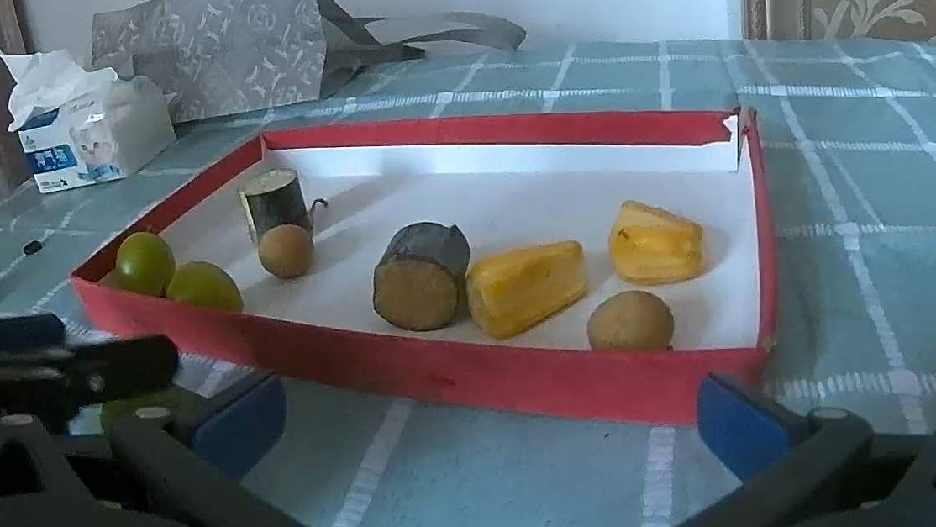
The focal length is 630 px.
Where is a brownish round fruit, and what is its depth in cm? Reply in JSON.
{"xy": [287, 245], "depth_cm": 29.3}
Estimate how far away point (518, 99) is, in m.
0.499
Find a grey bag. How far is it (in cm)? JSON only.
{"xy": [245, 48], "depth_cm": 56.3}
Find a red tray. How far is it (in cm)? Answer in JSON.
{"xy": [441, 371], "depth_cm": 20.3}
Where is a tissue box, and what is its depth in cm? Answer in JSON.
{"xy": [110, 131], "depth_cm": 47.4}
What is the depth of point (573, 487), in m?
0.177
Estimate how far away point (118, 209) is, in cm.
43.2
